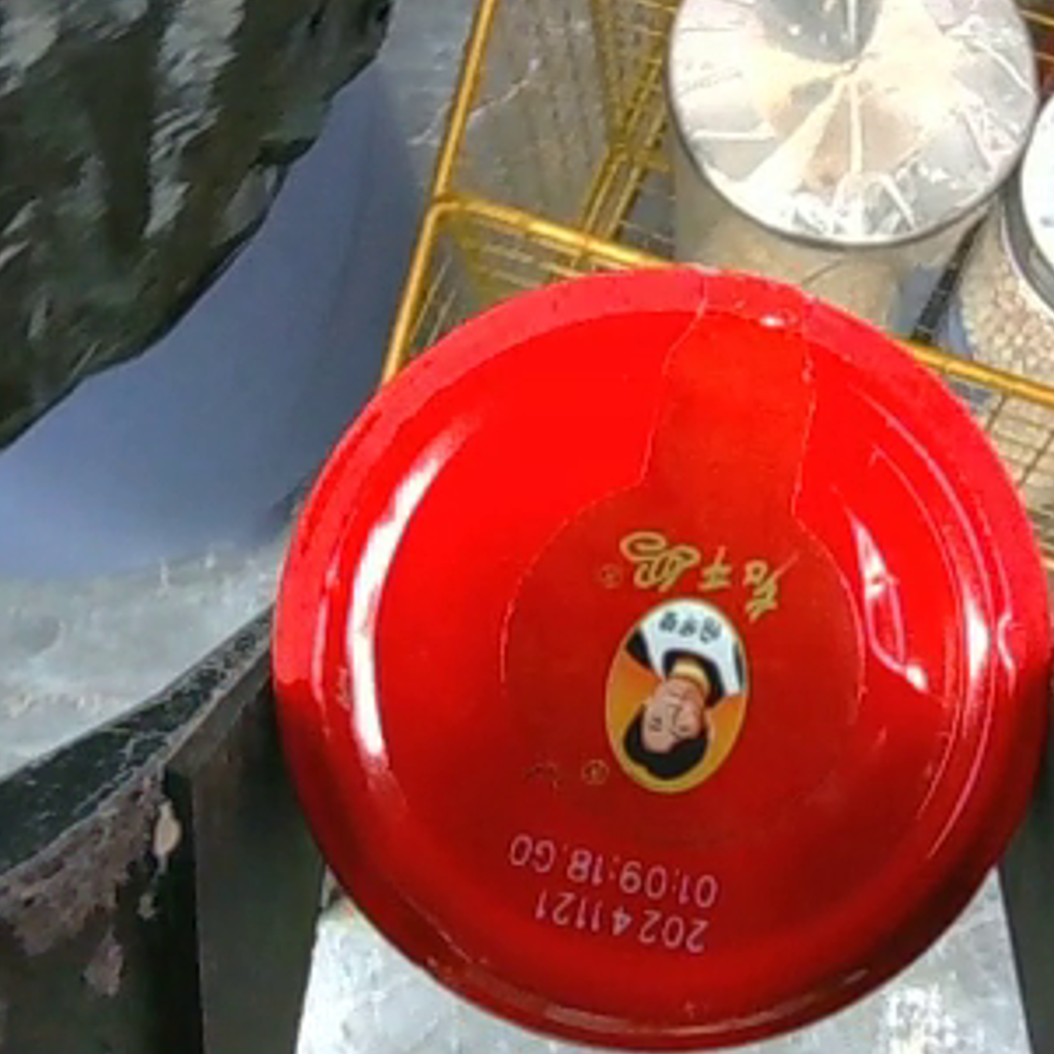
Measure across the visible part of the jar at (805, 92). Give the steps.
True span ~ 6.7 cm
Edge pixels: (669, 44), (1013, 165)
Span in the image = sqrt((1013 - 669)**2 + (165 - 44)**2) = 365 px
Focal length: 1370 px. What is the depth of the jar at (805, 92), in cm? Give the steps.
Depth = focal length * true span / span in the image = 1370 * 6.7 / 365 = 25.1 cm
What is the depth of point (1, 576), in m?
0.425
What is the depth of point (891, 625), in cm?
11.6
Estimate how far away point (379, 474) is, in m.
0.112
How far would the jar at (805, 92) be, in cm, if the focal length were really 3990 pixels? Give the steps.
Depth = focal length * true span / span in the image = 3990 * 6.7 / 365 = 73.2 cm
